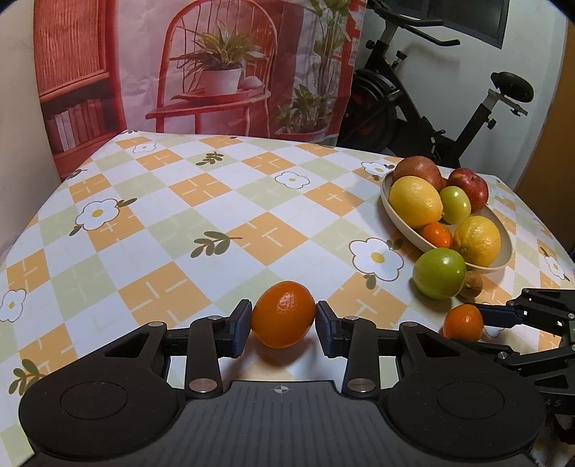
The point at (349,156) or the point at (491,338): which one is nearer the camera?
A. the point at (491,338)
B. the point at (349,156)
-> A. the point at (491,338)
In three-dimensional space, how far apart are the point at (425,183) and the point at (106,339)?
A. 707 millimeters
B. 147 millimeters
C. 323 millimeters
-> C. 323 millimeters
Tell me the distance from the viewpoint to the point at (383,40).
A. 1812 millimeters
B. 955 millimeters
C. 503 millimeters
D. 3440 millimeters
-> B. 955 millimeters
how far away is the point at (425,183) from the camera in this shot
A. 253 millimeters
B. 425 millimeters
C. 715 millimeters
-> A. 253 millimeters
Between the point at (222,255) and the point at (106,339), which is nearer the lens?
A. the point at (222,255)
B. the point at (106,339)
-> B. the point at (106,339)
Now find how far the point at (383,40) is from the point at (349,156).
A. 1067 millimeters
B. 1567 millimeters
-> A. 1067 millimeters
Camera-to-point at (305,22) range?
A. 359 millimeters
B. 1502 millimeters
C. 175 millimeters
D. 734 millimeters
-> D. 734 millimeters
